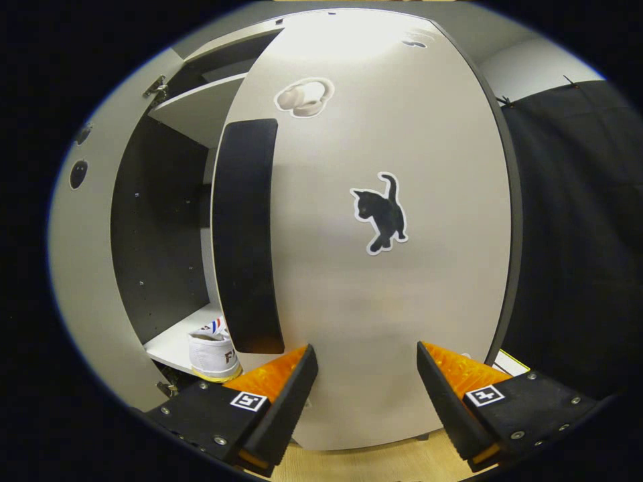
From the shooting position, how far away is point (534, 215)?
1.826ft

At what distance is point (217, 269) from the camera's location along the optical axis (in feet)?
0.370

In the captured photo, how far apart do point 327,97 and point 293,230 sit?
136mm

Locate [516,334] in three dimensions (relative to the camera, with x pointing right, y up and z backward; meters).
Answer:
(0.826, -0.476, -0.555)

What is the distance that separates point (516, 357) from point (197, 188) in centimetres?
143.4

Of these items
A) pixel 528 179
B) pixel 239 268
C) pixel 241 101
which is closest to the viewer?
pixel 239 268

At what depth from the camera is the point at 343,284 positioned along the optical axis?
159 mm

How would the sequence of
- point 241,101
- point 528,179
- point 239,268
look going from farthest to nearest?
point 528,179 > point 241,101 > point 239,268

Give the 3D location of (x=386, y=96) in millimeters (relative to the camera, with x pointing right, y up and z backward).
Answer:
(52, 156, -152)

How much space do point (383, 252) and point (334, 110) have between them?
14.2 centimetres

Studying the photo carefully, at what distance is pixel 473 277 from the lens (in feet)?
0.538

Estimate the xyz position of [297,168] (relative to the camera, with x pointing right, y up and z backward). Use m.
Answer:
(-0.020, 0.061, -0.152)

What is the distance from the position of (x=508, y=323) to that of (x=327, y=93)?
1.156 feet

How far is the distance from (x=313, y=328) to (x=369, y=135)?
0.183m

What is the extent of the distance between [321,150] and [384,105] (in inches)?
3.21

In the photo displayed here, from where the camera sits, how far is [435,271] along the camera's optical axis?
16.2cm

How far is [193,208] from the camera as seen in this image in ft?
1.720

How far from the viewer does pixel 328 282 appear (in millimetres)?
158

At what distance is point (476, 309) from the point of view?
0.166 meters

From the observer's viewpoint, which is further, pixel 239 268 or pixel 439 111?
pixel 439 111

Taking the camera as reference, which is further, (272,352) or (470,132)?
(470,132)

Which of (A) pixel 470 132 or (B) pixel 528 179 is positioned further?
(B) pixel 528 179

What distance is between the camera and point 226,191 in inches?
4.33
